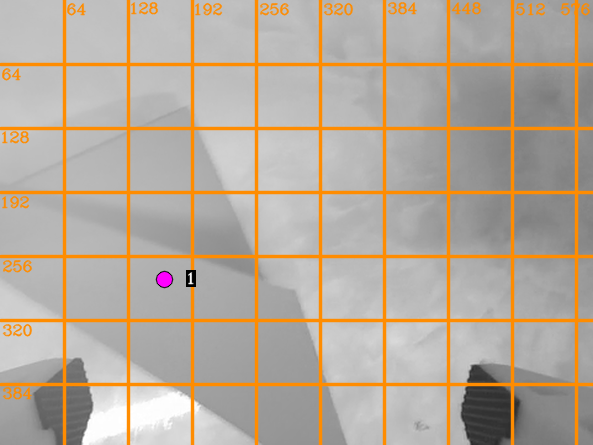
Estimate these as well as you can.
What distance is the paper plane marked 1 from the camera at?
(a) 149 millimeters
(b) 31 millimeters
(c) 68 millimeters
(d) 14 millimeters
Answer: a
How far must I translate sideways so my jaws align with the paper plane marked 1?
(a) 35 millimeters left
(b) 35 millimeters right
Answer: a
